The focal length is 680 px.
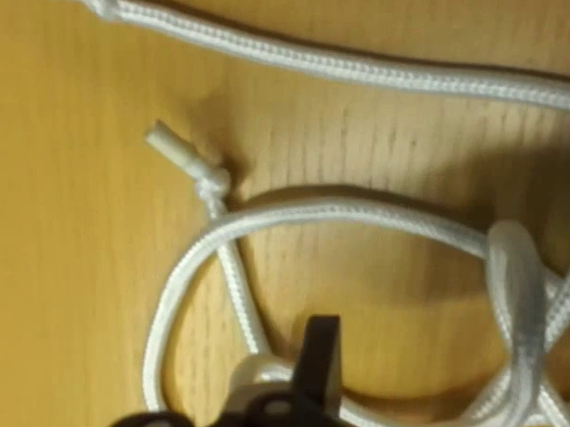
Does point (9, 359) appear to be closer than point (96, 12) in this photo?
No

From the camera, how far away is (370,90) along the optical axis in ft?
0.56

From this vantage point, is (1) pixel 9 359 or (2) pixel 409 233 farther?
(1) pixel 9 359

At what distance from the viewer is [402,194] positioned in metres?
0.18

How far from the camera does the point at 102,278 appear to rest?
23.1 cm

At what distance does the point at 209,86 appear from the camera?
0.19m

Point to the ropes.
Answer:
(374,74)

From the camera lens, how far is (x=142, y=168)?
210 millimetres

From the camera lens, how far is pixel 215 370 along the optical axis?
0.737 ft

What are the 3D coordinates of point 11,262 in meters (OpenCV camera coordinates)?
(-0.090, 0.017, 0.246)

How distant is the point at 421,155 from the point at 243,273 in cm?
6.4

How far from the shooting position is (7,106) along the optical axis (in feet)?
0.74

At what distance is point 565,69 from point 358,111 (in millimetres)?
52

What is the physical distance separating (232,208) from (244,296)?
26 millimetres

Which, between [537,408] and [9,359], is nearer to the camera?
[537,408]

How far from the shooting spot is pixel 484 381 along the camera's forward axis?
0.18 m

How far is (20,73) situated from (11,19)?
15 mm

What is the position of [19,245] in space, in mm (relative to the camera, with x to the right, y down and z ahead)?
(-86, 11, 242)
